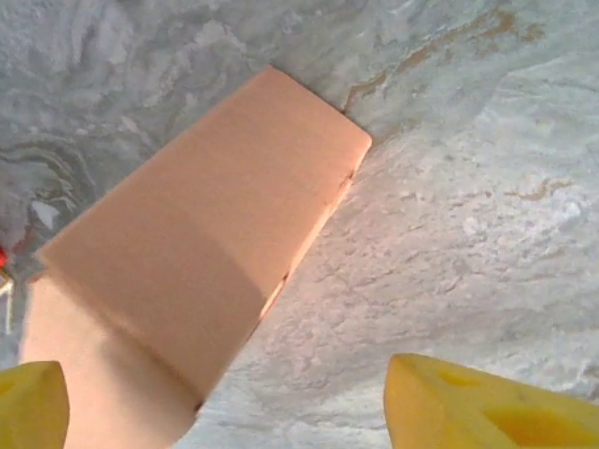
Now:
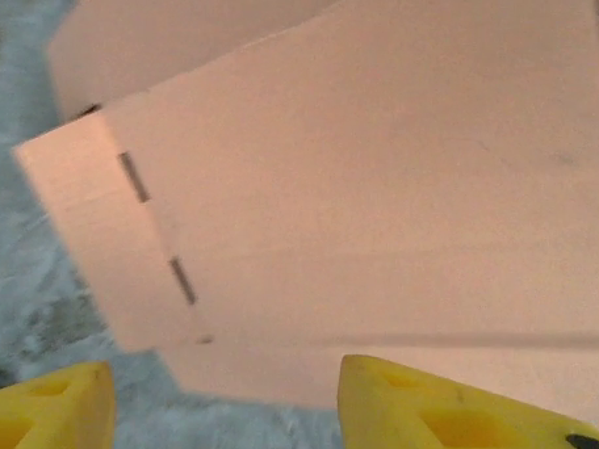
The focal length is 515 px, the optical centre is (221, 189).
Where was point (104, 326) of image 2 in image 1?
out of view
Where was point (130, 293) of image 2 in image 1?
out of view
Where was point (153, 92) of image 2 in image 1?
out of view
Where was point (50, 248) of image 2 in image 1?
out of view
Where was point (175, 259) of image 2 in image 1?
out of view
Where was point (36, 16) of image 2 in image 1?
out of view
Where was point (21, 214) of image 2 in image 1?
out of view
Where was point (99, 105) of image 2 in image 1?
out of view
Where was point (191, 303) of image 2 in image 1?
out of view
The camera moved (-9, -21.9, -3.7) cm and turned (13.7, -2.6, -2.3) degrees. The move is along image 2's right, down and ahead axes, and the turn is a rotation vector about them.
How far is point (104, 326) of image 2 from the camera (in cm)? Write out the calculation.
Match in image 1: out of view, so can't triangulate
Depth by eye ≈ 26.7 cm
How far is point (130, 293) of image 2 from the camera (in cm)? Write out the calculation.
Match in image 1: out of view, so can't triangulate
Depth by eye ≈ 21.2 cm
